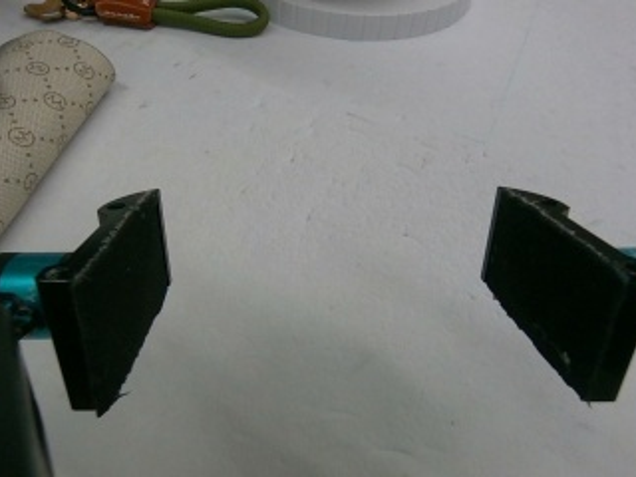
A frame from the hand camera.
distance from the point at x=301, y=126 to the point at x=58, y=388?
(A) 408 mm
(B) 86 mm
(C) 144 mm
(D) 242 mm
(C) 144 mm
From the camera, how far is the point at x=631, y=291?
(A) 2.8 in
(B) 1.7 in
(A) 2.8 in
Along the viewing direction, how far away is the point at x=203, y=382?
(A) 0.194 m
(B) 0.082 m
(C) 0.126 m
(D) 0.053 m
(C) 0.126 m
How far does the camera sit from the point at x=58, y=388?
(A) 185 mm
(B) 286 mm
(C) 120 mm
(C) 120 mm
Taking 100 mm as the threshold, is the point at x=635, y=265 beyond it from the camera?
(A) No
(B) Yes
(A) No
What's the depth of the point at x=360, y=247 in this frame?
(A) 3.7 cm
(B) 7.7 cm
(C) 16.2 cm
(C) 16.2 cm
